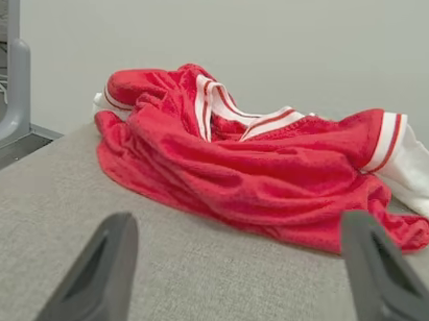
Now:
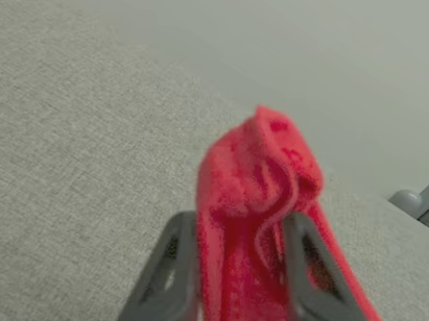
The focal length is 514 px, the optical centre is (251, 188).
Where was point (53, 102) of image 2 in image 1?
hidden
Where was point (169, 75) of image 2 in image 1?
hidden
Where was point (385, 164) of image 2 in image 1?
out of view
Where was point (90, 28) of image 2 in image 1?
hidden
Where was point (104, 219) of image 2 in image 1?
hidden
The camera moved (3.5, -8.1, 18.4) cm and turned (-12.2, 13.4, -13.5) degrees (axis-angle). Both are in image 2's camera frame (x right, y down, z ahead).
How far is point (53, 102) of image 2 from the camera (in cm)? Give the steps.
Match in image 1: hidden, so can't triangulate
Depth by eye ≈ 24.3 cm
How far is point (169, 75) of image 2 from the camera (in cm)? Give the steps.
Match in image 1: hidden, so can't triangulate
Depth by eye ≈ 32.5 cm
